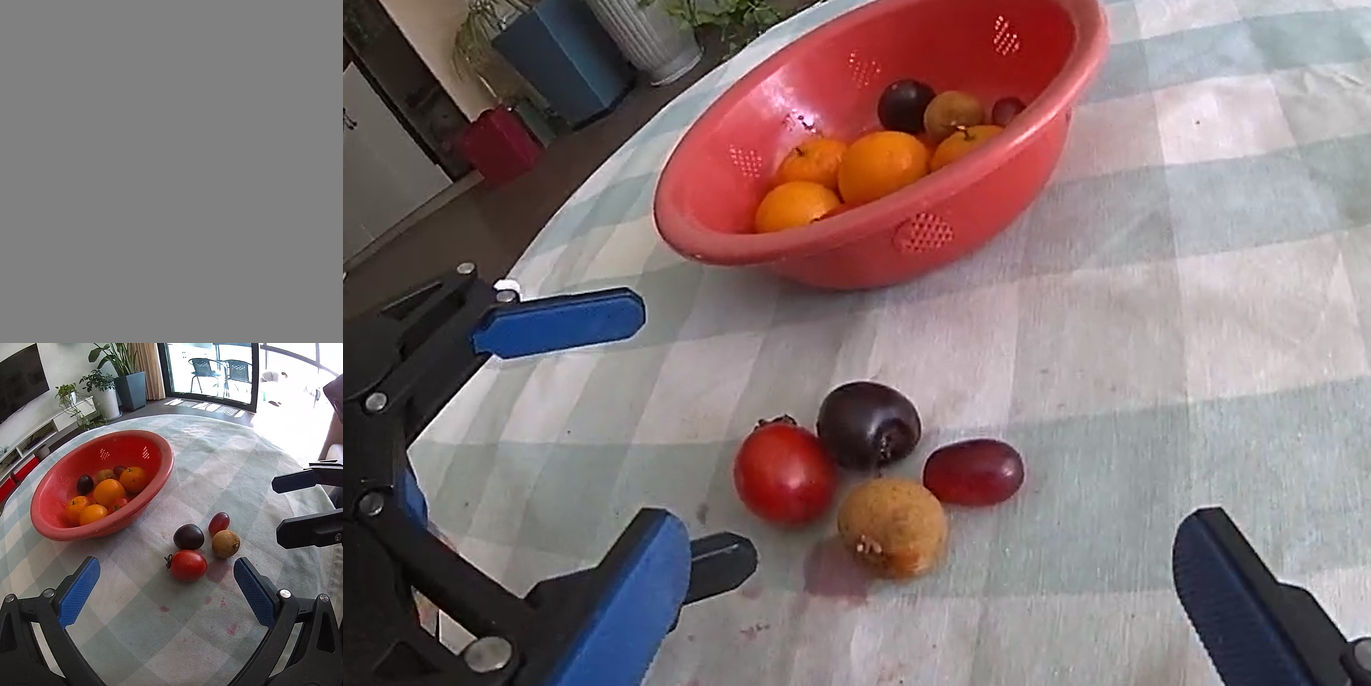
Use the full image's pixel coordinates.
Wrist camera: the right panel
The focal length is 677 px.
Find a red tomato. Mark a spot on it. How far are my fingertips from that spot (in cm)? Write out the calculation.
Where the fingertips would meet: at (934, 517), depth ≈ 12.9 cm
Red tomato: at (785, 474), depth ≈ 18.6 cm
Forward = object depth − fingertip depth = 18.6 − 12.9 = 5.7 cm
Right of the fingertips ≈ -4.2 cm
Down from the fingertips ≈ 0.4 cm
Straight-line distance = √(forward² + right² + down²) = √(5.7² + (-4.2)² + 0.4²) = 7.1 cm
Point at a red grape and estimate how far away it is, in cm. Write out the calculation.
Pixel: (973, 472)
Edge pixels: (923, 472), (1024, 472)
Size in the image = 1024 − 923 = 101 px
True size ≈ 2.7 cm
Distance = focal length × true size ÷ size in the image = 677 × 2.7 ÷ 101 = 18.1 cm
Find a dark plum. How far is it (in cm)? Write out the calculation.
Pixel: (868, 424)
Edge pixels: (821, 445), (912, 405)
Size in the image = √((912 − 821)² + (445 − 405)²) = 99 px
True size ≈ 2.9 cm
Distance = focal length × true size ÷ size in the image = 677 × 2.9 ÷ 99 = 19.8 cm
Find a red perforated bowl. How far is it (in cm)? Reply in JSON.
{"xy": [915, 250], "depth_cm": 22.1}
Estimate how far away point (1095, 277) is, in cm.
21.6
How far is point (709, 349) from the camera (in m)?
0.279
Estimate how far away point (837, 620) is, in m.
0.176
